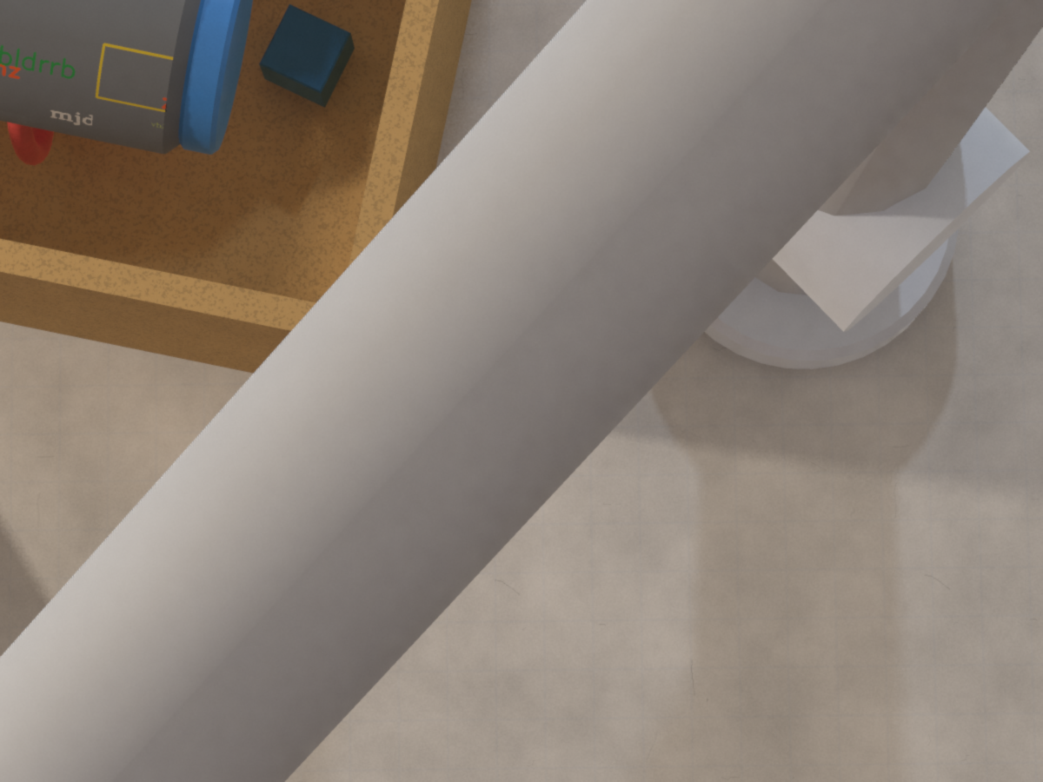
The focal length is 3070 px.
Along the camera's viewing axis, the cube at <307, 56> is 1.35 meters out.
Along the camera's viewing axis, the surface at <96, 354> is 1.36 meters out.
Along the camera's viewing axis, the surface at <239, 739> is 0.77 meters out.
